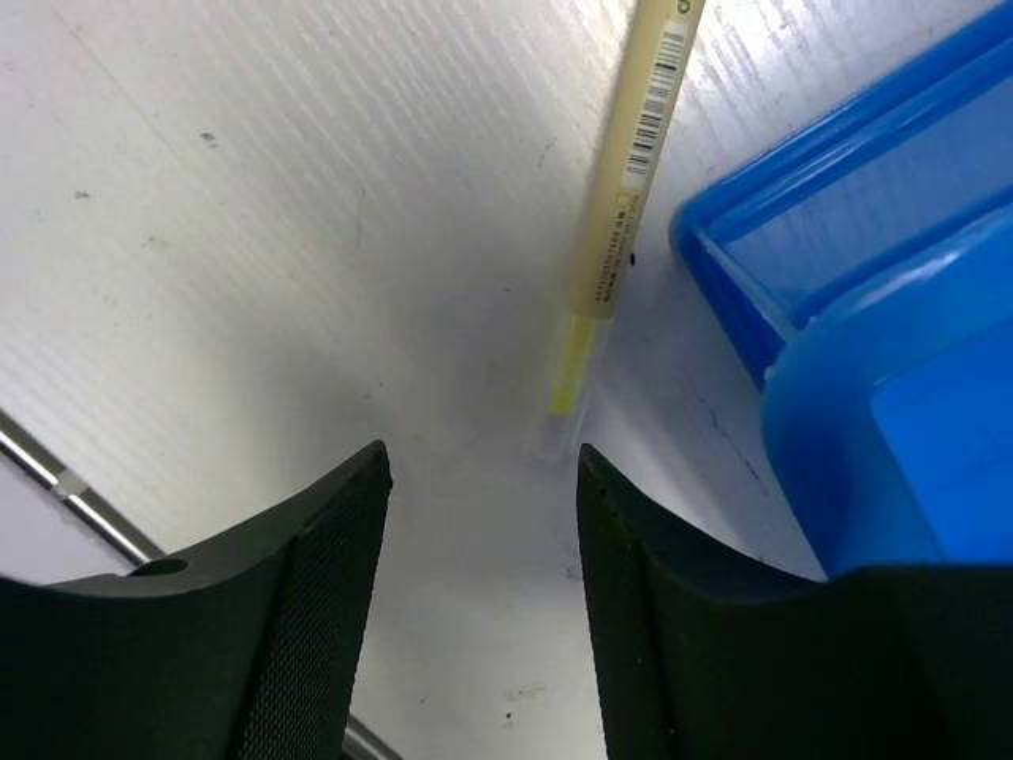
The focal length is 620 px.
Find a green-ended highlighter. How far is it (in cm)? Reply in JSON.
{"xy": [662, 32], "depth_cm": 11.1}
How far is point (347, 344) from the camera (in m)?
0.151
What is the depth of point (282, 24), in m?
0.122
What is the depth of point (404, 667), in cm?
19.8
